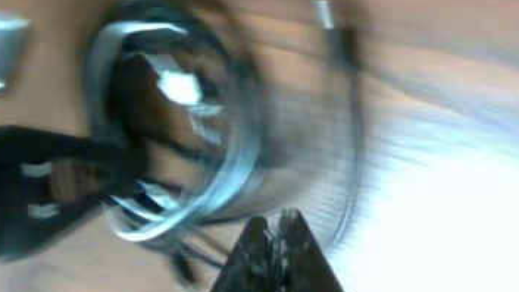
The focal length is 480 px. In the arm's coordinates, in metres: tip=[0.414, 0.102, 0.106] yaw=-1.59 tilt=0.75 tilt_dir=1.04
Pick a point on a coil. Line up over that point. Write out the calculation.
Coil: at (175, 119)
Going straight down, the gripper lands at: (447, 154)
Error right in the image ≈ -0.156 m
Error up in the image ≈ -0.004 m
Image right, in the arm's axes = (cos(yaw), sin(yaw)) = (cos(-1.59), sin(-1.59)) = (-0.019, -1.000)
Image up, in the arm's axes = (-sin(yaw), cos(yaw)) = (1.000, -0.019)
Move = error right × image right + error up × image up = -0.156 × (-0.019, -1.000) + (-0.004) × (1.000, -0.019) = (-0.001, 0.156) m
New position = tip + move = (0.414, 0.102) + (-0.001, 0.156) = (0.413, 0.258) m
Length of the move = √((-0.001)² + 0.156²) = 0.156 m
Lined up before moving (within 0.02 m)? 0.156 ≥ 0.02, so no
